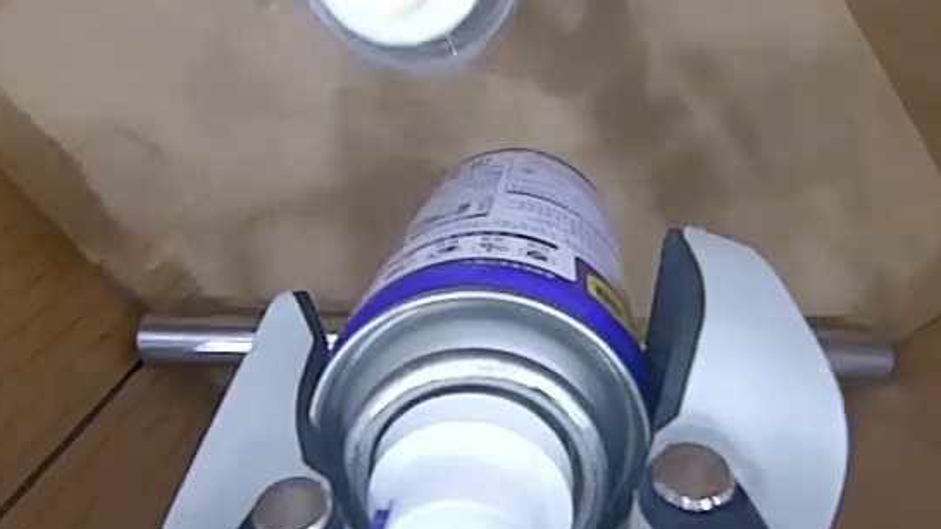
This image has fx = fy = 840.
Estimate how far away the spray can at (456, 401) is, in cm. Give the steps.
Real span ≈ 4.0 cm
Endpoints: (324, 442), (639, 345)
Span in the image = sqrt((639 - 324)^2 + (442 - 345)^2) = 330 px
Depth = focal length * real span / span in the image = 840 * 4.0 / 330 = 10.2 cm
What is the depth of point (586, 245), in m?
0.122
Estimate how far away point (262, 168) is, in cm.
23.7
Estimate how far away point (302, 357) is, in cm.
10.8
